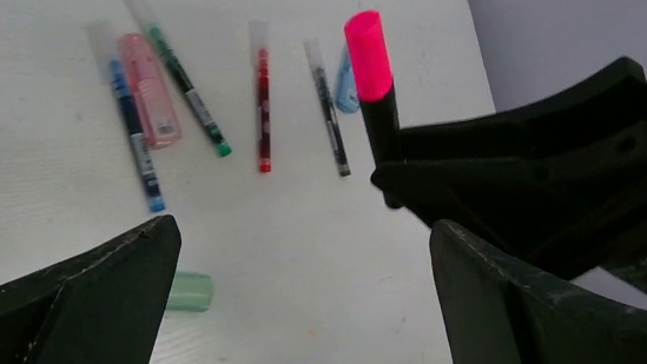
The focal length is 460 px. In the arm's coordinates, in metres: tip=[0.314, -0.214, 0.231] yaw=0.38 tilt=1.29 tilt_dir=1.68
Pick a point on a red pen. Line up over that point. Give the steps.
Red pen: at (258, 27)
Spot straight below the gripper: (87, 271)
Error right in the image ~ 0.112 m
Error up in the image ~ 0.230 m
Image right, in the arm's axes = (cos(yaw), sin(yaw)) = (cos(0.38), sin(0.38)) = (0.929, 0.371)
Image up, in the arm's axes = (-sin(yaw), cos(yaw)) = (-0.371, 0.929)
Move = error right * image right + error up * image up = 0.112 * (0.929, 0.371) + 0.230 * (-0.371, 0.929) = (0.019, 0.255) m
New position = tip + move = (0.314, -0.214) + (0.019, 0.255) = (0.333, 0.041) m
Distance to move = sqrt(0.019**2 + 0.255**2) = 0.256 m
Lined up before moving (within 0.02 m)? 0.256 >= 0.02, so no
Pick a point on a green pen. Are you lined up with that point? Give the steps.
Green pen: at (134, 0)
Spot straight below the gripper: (87, 271)
Error right in the image ~ 0.001 m
Error up in the image ~ 0.203 m
Image right, in the arm's axes = (cos(yaw), sin(yaw)) = (cos(0.38), sin(0.38)) = (0.929, 0.371)
Image up, in the arm's axes = (-sin(yaw), cos(yaw)) = (-0.371, 0.929)
Move = error right * image right + error up * image up = 0.001 * (0.929, 0.371) + 0.203 * (-0.371, 0.929) = (-0.074, 0.189) m
New position = tip + move = (0.314, -0.214) + (-0.074, 0.189) = (0.240, -0.025) m
Distance to move = sqrt((-0.074)**2 + 0.189**2) = 0.203 m
Lined up (within 0.02 m)? 0.203 >= 0.02, so no
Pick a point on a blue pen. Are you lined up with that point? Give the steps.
Blue pen: at (104, 39)
Spot straight below the gripper: (87, 271)
Error right in the image ~ -0.015 m (measured in the arm's xy plane; from this camera angle, the point appears right of the landing spot)
Error up in the image ~ 0.162 m
Image right, in the arm's axes = (cos(yaw), sin(yaw)) = (cos(0.38), sin(0.38)) = (0.929, 0.371)
Image up, in the arm's axes = (-sin(yaw), cos(yaw)) = (-0.371, 0.929)
Move = error right * image right + error up * image up = -0.015 * (0.929, 0.371) + 0.162 * (-0.371, 0.929) = (-0.074, 0.145) m
New position = tip + move = (0.314, -0.214) + (-0.074, 0.145) = (0.240, -0.069) m
Distance to move = sqrt((-0.074)**2 + 0.145**2) = 0.163 m
Lined up (within 0.02 m)? 0.163 >= 0.02, so no
